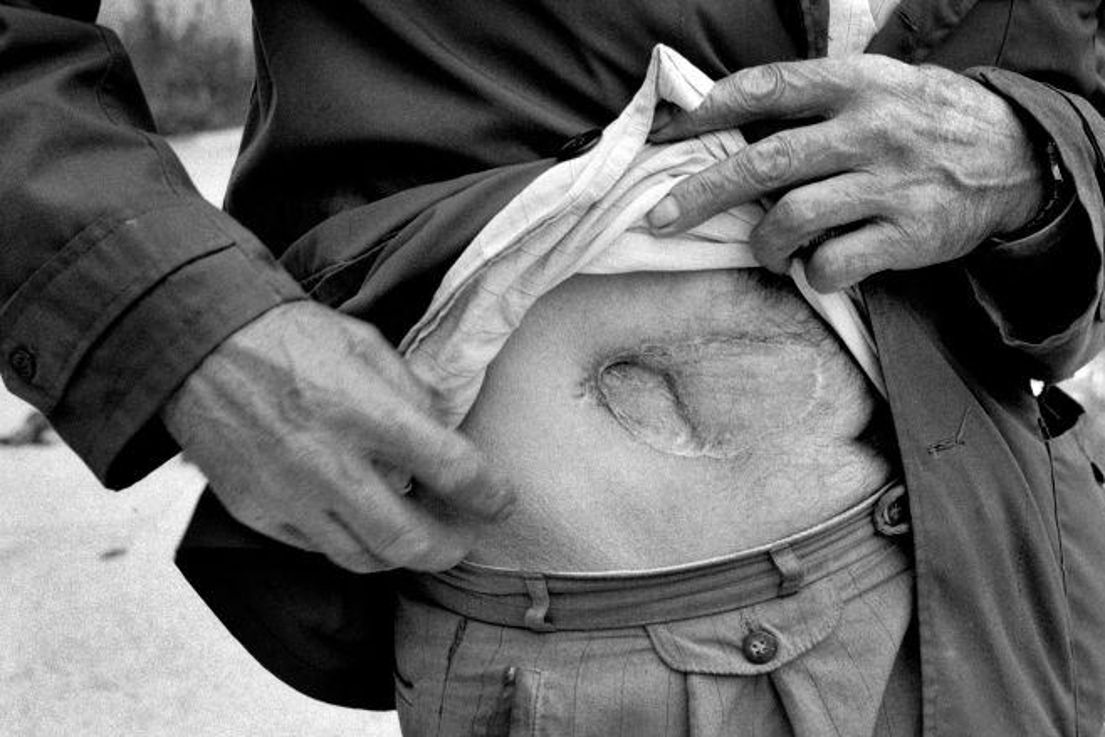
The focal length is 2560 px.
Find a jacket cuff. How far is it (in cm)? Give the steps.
Pixel: (1078, 239)
Opposite edges: (1058, 376), (1085, 101)
Span in the image = sqrt((1085 - 1058)^2 + (376 - 101)^2) = 276 px
Actual span: about 14.2 cm
Depth = focal length * actual span / span in the image = 2560 * 14.2 / 276 = 131.7 cm
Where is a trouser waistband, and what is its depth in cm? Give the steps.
Pixel: (667, 583)
Opposite edges: (410, 593), (905, 531)
Span in the image = sqrt((905 - 410)^2 + (593 - 531)^2) = 499 px
Actual span: about 24.8 cm
Depth = focal length * actual span / span in the image = 2560 * 24.8 / 499 = 127.2 cm
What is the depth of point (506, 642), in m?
1.27
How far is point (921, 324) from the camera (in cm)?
131.5
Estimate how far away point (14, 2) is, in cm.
118.3
